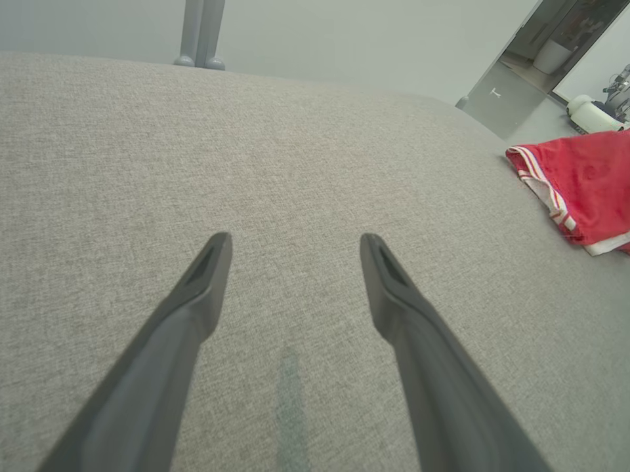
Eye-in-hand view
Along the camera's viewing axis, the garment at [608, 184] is 16 in out.
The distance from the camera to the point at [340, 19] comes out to 27 in.
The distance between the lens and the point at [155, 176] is 7 in.
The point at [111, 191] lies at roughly 6 in from the camera.
